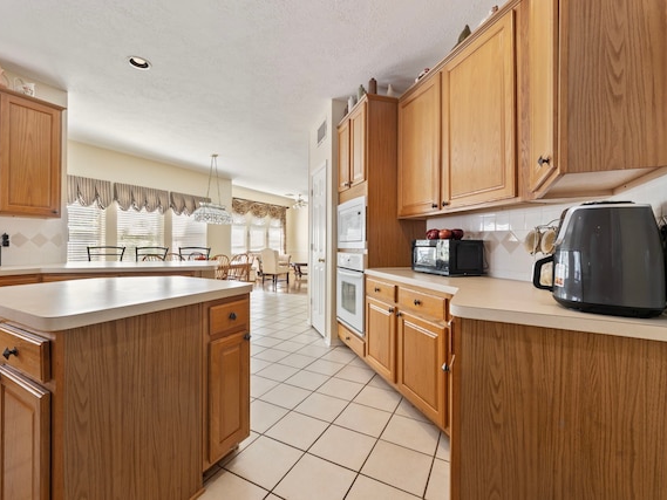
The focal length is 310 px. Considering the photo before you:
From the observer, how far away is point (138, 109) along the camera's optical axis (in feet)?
11.3

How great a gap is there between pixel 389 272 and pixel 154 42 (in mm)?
2530

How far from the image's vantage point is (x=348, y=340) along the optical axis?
114 inches

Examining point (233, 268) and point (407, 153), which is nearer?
point (407, 153)

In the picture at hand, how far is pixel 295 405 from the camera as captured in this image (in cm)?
204

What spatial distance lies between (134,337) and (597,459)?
4.83ft

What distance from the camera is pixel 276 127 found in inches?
157

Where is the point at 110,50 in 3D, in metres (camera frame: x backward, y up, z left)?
(-2.40, 1.61, 1.80)

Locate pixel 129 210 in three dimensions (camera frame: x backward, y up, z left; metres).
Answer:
(-5.30, 0.71, 3.63)

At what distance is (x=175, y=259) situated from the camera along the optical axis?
6026mm

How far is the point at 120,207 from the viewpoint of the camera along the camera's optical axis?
514 cm

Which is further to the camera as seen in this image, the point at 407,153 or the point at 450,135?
the point at 407,153

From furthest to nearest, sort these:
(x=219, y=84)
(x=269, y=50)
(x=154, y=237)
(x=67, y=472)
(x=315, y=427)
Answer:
(x=154, y=237), (x=219, y=84), (x=269, y=50), (x=315, y=427), (x=67, y=472)

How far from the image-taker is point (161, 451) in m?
1.09

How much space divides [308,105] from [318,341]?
103 inches

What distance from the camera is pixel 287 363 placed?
275cm

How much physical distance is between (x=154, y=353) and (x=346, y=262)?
6.67ft

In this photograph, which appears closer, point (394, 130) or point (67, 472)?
point (67, 472)

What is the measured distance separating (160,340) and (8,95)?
2.89 m

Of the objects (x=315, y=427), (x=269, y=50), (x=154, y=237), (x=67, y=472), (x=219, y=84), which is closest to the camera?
(x=67, y=472)

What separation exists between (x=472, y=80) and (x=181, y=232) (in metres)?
5.87

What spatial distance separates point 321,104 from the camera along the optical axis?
3.40 m

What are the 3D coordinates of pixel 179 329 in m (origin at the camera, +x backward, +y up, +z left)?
(-1.17, -0.31, 0.60)
